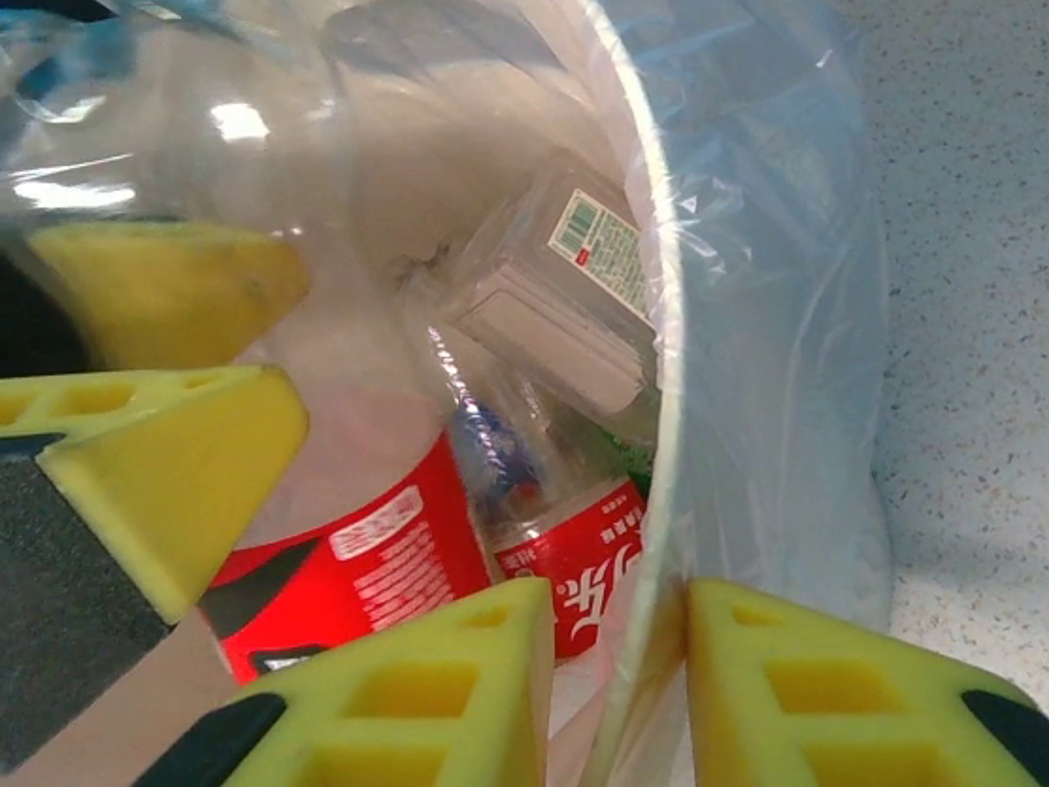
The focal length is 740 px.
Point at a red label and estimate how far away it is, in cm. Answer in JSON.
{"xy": [287, 599], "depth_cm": 16.8}
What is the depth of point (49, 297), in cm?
17.9
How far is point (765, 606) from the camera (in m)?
0.080
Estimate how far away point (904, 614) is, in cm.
33.3
